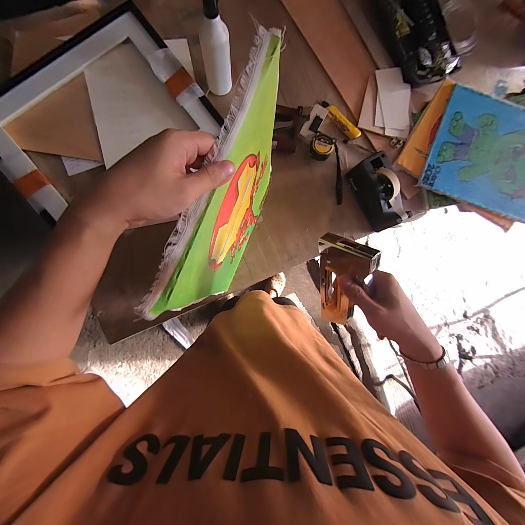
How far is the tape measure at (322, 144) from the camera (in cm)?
64.4
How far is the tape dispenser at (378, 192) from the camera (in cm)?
61.9
